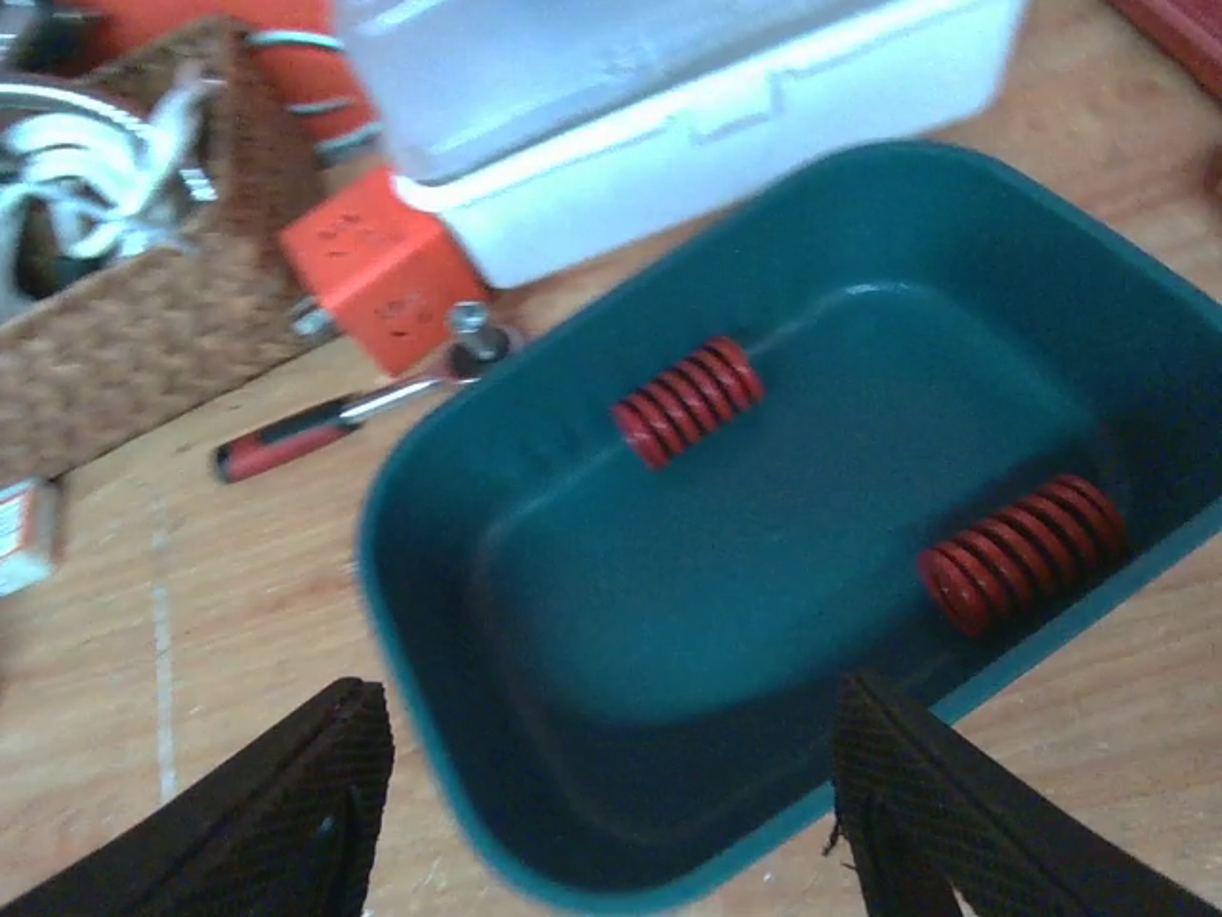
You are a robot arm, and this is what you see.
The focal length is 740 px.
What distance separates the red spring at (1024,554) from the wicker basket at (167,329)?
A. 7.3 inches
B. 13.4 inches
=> B. 13.4 inches
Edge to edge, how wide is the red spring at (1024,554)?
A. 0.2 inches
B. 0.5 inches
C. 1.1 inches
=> C. 1.1 inches
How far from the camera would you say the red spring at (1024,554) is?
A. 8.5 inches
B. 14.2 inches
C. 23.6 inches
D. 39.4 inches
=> A. 8.5 inches
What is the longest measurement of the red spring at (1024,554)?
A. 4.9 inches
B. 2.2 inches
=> B. 2.2 inches
